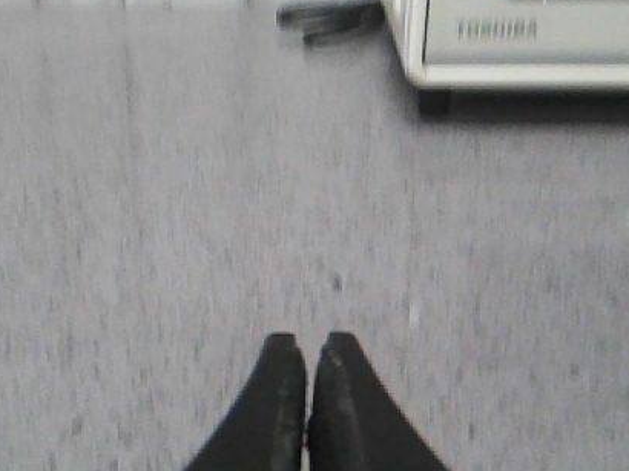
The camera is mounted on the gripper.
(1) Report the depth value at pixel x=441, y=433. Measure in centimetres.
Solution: It's about 21.6 cm away.
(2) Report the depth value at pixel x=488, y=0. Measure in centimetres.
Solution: It's about 36.6 cm away.
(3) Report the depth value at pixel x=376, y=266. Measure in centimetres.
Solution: It's about 28.8 cm away.
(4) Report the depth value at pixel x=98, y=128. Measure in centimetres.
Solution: It's about 40.8 cm away.
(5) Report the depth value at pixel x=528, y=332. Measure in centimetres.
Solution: It's about 25.4 cm away.
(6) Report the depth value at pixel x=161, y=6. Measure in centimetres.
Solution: It's about 62.8 cm away.
